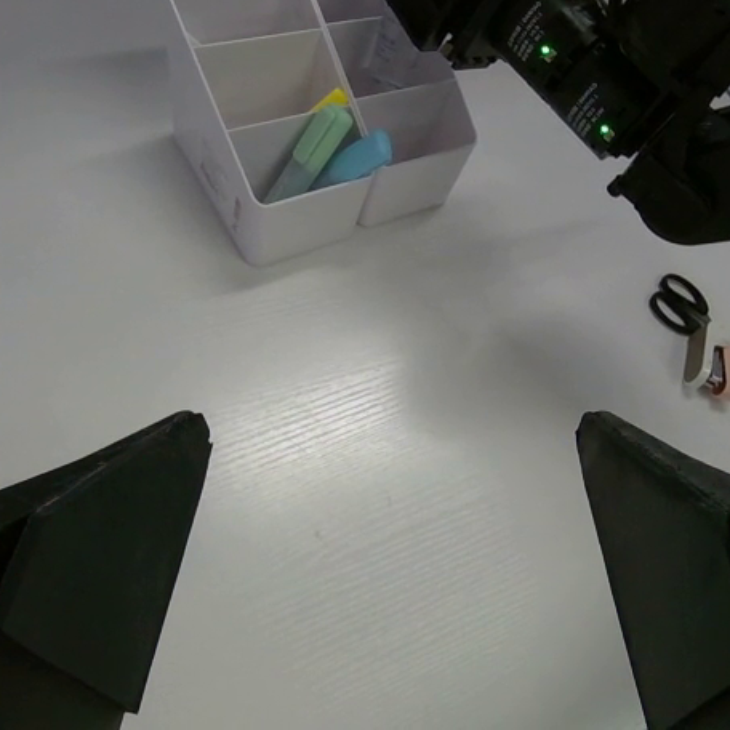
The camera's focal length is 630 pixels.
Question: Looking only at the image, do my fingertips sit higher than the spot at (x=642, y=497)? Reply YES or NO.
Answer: YES

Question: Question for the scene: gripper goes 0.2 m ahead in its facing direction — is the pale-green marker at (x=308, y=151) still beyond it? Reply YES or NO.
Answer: YES

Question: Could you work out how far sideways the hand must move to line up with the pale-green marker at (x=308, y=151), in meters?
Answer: 0.065 m to the left

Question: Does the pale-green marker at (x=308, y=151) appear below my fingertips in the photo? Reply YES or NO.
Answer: NO

